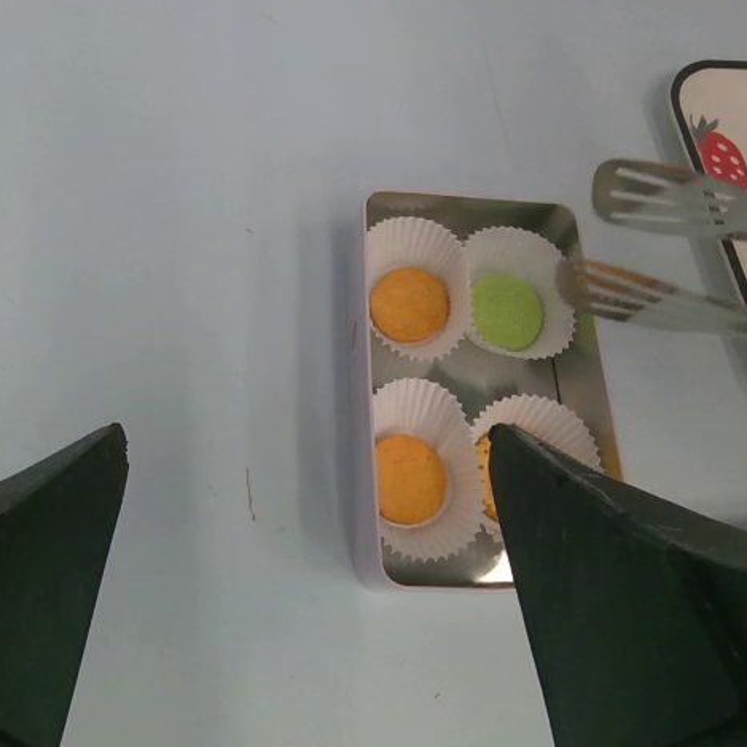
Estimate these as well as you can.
Input: Suppose the image is rotated 180 degrees. Which of the round orange cookie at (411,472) or the green round biscuit would end up nearer the bottom edge?
Output: the green round biscuit
Input: After rotating the image 180 degrees, would the round orange cookie be shown lower than the green round biscuit?
Output: no
Input: To protect a centred gripper from the green round biscuit, on which side should a bumper pad go, left or right?
Output: right
Input: Which way, left or right, should a helper shove the round orange cookie, as seen by the camera, so the gap between it and the gripper grows?
Output: right
Input: If this image were projected onto a see-through screen, is the green round biscuit on the left or right for viewers behind the screen?
Output: left
